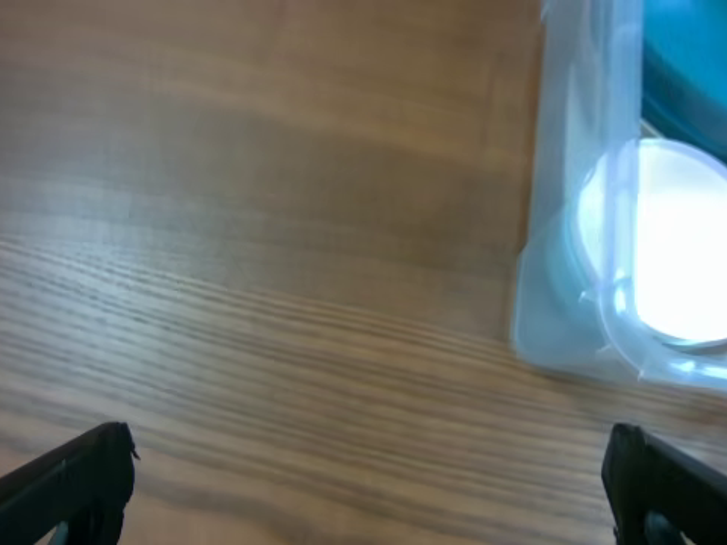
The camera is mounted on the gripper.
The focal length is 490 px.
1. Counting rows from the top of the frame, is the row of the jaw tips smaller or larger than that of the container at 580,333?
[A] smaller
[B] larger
B
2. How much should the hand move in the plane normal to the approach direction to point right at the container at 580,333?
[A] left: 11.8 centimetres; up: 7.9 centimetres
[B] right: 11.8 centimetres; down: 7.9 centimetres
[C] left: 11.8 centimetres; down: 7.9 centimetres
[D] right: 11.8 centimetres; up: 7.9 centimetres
B
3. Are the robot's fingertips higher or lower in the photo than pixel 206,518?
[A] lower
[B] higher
B
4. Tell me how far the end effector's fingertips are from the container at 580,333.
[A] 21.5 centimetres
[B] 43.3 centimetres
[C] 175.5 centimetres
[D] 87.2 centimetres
A
